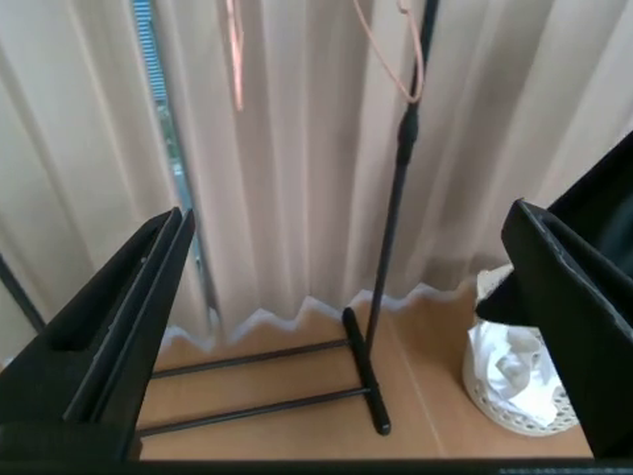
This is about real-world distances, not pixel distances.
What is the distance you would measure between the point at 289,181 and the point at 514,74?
56.1 cm

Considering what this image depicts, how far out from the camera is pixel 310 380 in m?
1.290

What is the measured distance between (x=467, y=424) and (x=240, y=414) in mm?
634

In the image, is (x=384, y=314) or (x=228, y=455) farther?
(x=384, y=314)

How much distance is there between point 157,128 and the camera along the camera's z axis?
2.754 ft

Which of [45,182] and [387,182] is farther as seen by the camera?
[387,182]

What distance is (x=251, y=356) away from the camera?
4.366ft

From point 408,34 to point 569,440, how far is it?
1137 millimetres

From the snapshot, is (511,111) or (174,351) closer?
(511,111)

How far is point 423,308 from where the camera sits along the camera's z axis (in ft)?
4.909

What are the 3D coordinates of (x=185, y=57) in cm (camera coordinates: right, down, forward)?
(-23.3, -32.1, 76.5)

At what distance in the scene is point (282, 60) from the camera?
82.5 centimetres

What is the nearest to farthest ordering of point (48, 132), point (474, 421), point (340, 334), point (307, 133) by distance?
point (48, 132), point (307, 133), point (474, 421), point (340, 334)

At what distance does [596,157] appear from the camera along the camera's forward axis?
3.995ft

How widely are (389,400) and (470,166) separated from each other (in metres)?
0.694

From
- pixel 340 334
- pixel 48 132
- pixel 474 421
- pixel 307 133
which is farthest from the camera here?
pixel 340 334

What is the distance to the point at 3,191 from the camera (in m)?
0.896

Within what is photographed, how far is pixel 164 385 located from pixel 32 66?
2.967 feet

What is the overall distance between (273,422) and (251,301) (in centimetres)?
36.1

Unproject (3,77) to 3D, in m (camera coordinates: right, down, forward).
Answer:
(-0.545, -0.279, 0.744)

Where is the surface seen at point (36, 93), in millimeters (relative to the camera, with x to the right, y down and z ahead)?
(-493, -255, 753)

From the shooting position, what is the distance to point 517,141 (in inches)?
43.17

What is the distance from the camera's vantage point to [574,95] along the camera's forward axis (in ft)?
3.407
